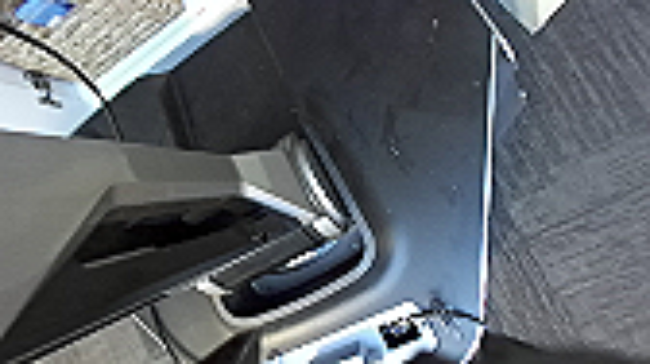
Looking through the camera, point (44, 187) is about 12 centimetres away.
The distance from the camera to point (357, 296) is 38 centimetres.
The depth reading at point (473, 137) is 36 centimetres.
